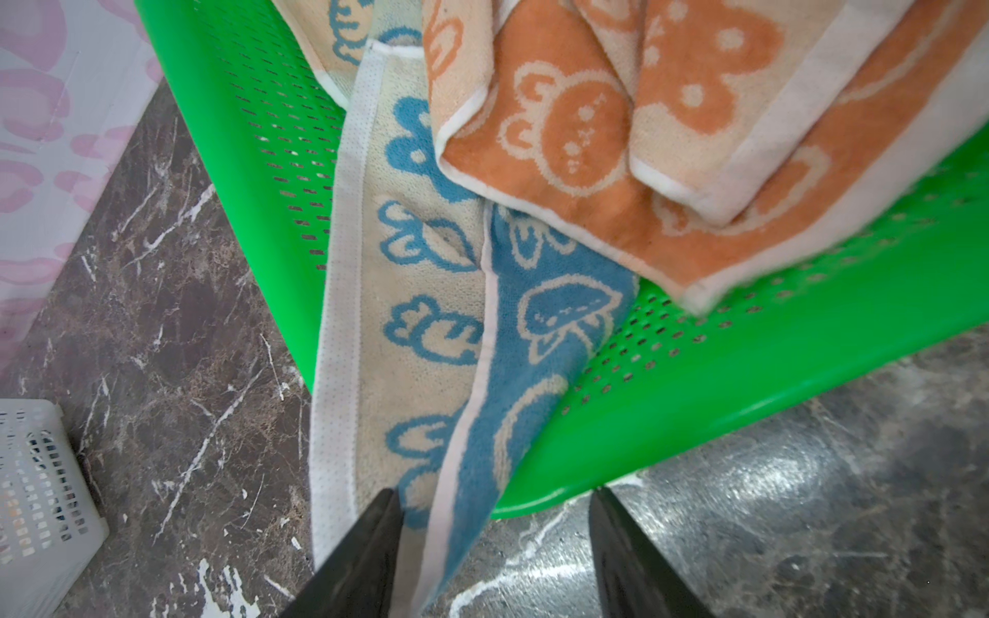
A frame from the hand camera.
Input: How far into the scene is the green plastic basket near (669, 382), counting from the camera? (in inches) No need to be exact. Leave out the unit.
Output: 4
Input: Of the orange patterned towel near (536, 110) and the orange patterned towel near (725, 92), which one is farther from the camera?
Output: orange patterned towel near (536, 110)
